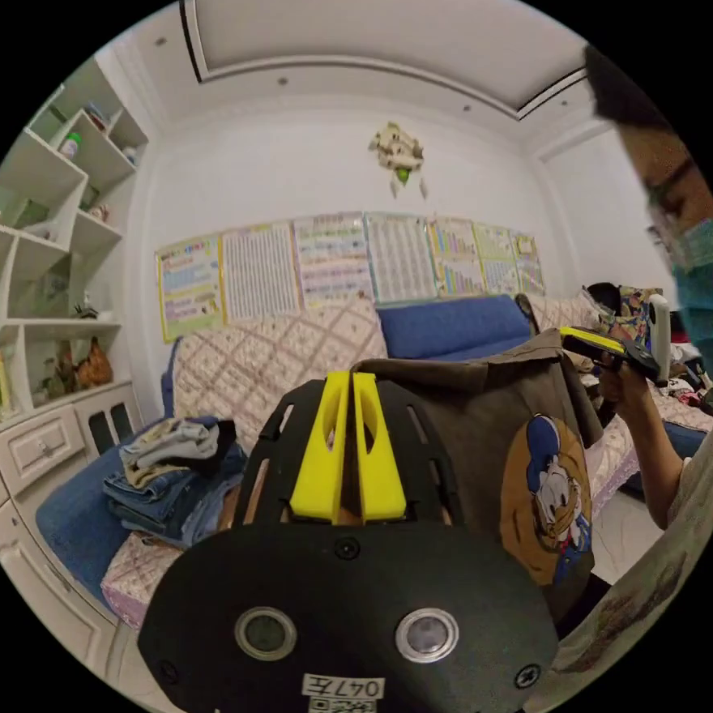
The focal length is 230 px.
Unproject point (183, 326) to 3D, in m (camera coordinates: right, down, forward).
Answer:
(-1.876, -0.362, 2.051)

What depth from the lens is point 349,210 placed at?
7.670ft

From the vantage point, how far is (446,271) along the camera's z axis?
8.668 ft

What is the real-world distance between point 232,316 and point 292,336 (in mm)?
991

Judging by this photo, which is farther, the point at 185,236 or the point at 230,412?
the point at 185,236

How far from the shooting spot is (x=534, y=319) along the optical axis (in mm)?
2181

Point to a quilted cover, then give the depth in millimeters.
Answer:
[274,358], 1605 millimeters

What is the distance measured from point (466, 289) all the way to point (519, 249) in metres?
1.469

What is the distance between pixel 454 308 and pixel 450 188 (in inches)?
80.83

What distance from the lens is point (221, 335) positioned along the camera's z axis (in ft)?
5.426

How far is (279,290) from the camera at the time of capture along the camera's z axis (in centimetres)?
225.1

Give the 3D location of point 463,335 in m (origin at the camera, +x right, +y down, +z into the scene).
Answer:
(0.970, -0.204, 1.932)

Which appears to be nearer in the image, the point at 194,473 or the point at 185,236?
the point at 194,473

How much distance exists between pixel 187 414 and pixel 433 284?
111.07 inches

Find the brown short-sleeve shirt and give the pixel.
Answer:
(477, 432)

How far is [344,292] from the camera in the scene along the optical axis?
2392 millimetres

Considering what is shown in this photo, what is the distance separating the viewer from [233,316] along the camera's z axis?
2164 mm

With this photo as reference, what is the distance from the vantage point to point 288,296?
227.8 cm

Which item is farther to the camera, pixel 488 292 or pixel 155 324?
pixel 488 292
